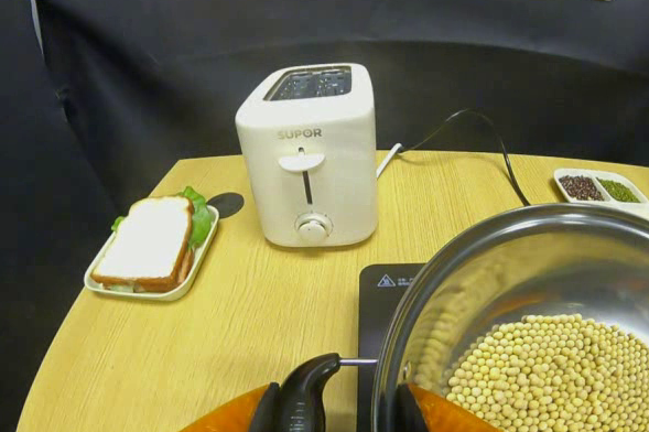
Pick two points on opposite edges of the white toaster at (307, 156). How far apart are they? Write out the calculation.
Real size ≈ 10.9 cm
Opposite edges: (245, 161), (375, 151)
Size in the image = √((375 - 245)² + (161 - 151)²) = 130 px
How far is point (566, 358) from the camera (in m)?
0.178
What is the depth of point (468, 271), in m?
0.176
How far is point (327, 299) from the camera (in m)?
0.300
